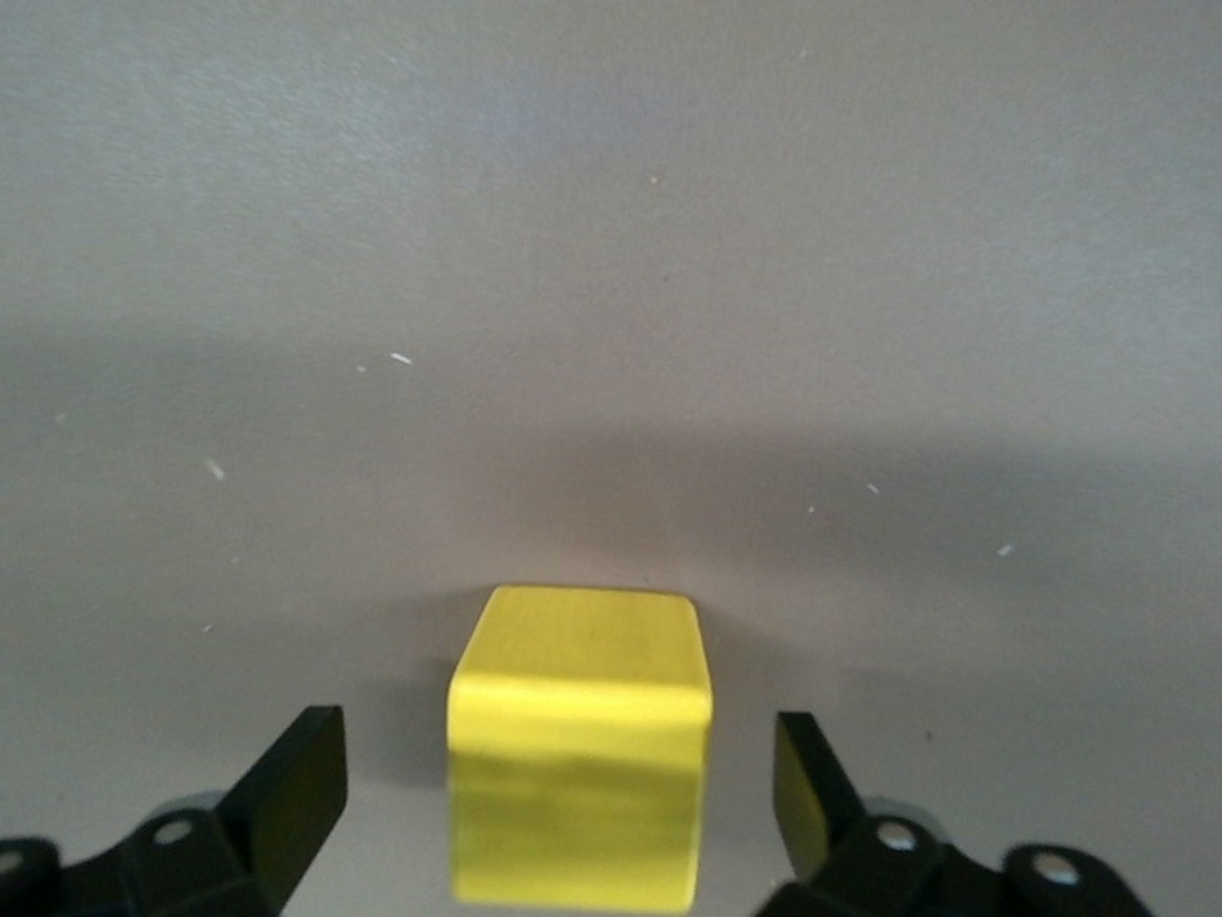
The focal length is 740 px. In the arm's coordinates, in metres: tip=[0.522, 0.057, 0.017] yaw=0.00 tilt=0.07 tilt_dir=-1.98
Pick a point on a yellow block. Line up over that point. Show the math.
Yellow block: pixel (579, 717)
Going straight down, the gripper lands at: (567, 730)
Error right in the image ≈ 0.005 m
Error up in the image ≈ 0.016 m
Image right, in the arm's axes = (cos(yaw), sin(yaw)) = (cos(0.00), sin(0.00)) = (1.000, 0.000)
Image up, in the arm's axes = (-sin(yaw), cos(yaw)) = (0.000, 1.000)
Move = error right × image right + error up × image up = 0.005 × (1.000, 0.000) + 0.016 × (0.000, 1.000) = (0.005, 0.016) m
New position = tip + move = (0.522, 0.057) + (0.005, 0.016) = (0.527, 0.073) m
Length of the move = √(0.005² + 0.016²) = 0.017 m
Lined up before the move (within 0.02 m)? 0.017 < 0.02, so yes
